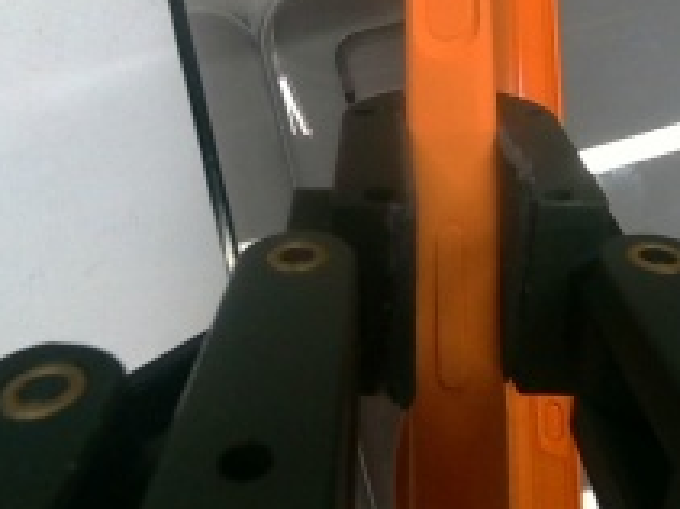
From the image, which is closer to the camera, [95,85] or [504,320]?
[504,320]

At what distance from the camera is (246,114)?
0.177 m

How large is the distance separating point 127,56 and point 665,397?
0.164m

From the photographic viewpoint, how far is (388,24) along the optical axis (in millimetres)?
180

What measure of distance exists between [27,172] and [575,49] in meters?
0.144

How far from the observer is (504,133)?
9.8 cm

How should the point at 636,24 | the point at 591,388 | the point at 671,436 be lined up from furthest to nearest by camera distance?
the point at 636,24
the point at 591,388
the point at 671,436

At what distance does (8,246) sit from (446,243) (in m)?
0.129

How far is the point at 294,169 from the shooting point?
0.177m

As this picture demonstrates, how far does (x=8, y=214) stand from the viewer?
0.181 meters

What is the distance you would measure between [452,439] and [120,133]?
0.128 m

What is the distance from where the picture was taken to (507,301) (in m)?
0.089

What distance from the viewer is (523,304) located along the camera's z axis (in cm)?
8.6

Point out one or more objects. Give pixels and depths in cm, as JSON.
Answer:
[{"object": "orange phone case", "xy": [481, 72], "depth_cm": 9.7}]

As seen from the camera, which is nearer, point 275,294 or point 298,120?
point 275,294

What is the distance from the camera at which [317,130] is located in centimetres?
17.7

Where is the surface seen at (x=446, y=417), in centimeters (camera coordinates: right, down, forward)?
(1.4, 2.1, 9.1)

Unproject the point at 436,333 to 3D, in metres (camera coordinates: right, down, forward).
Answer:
(0.013, 0.010, 0.092)
